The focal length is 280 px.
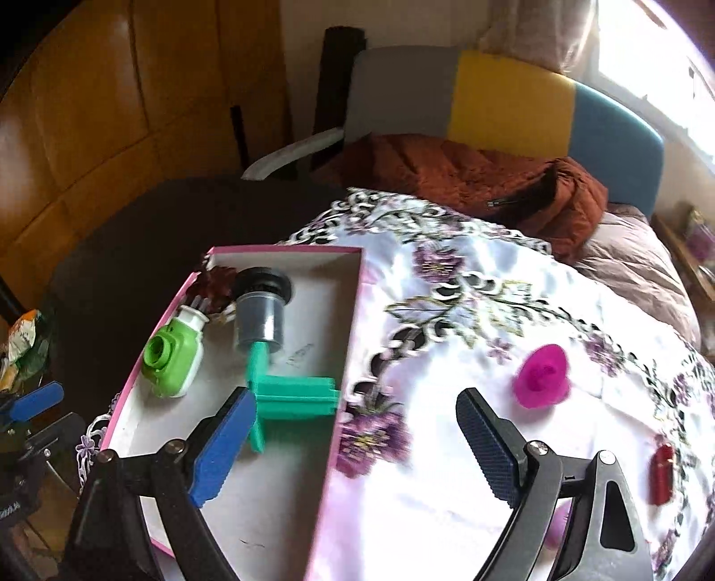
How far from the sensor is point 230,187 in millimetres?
488

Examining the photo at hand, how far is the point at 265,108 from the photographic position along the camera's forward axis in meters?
0.985

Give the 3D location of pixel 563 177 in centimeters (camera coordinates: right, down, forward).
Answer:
(45.3, -29.3, 41.5)

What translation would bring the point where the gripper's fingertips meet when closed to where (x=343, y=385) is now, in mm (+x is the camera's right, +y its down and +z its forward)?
(-9, 11, 44)

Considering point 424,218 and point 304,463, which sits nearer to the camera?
point 304,463

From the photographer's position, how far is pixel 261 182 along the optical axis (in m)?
0.486

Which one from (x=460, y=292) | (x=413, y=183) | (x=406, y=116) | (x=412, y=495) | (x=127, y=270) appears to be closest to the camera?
(x=412, y=495)

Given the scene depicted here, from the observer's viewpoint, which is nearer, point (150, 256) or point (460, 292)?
point (460, 292)

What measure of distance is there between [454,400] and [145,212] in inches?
27.80

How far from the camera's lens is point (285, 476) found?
159 millimetres

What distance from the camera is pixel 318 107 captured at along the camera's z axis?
877 millimetres

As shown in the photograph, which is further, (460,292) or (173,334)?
(460,292)

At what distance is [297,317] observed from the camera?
0.820ft

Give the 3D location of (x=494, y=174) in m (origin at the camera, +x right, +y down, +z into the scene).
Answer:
(0.323, -0.322, 0.522)

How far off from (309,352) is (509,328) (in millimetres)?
190

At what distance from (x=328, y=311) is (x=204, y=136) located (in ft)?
3.455

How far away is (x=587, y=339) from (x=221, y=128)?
1.292 metres

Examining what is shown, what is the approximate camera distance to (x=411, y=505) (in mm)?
146

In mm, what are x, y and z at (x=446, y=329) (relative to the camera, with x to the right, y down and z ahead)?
(81, 15, 237)

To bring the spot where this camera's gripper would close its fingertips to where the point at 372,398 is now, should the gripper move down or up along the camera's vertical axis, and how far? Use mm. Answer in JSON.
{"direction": "down", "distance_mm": 29}

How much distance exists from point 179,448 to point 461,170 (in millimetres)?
704

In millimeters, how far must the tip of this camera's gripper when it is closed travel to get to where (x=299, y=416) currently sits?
58

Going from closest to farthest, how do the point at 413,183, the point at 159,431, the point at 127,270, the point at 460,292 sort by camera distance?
the point at 159,431 → the point at 460,292 → the point at 127,270 → the point at 413,183

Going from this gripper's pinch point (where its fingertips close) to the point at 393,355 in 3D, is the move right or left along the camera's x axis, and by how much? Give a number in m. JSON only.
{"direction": "right", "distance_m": 0.030}

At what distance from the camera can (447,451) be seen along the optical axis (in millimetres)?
170

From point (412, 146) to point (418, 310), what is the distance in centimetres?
56.6

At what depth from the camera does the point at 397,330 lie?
24.6 cm
